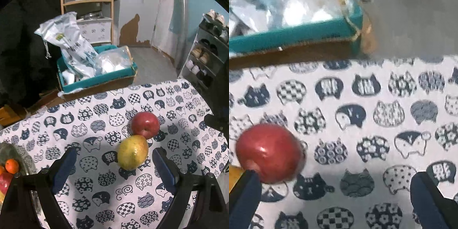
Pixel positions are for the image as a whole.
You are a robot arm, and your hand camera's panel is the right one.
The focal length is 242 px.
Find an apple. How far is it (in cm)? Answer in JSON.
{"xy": [270, 152], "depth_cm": 23.8}
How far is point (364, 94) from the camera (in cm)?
32.4
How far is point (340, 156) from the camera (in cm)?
29.6
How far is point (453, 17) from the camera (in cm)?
106.2
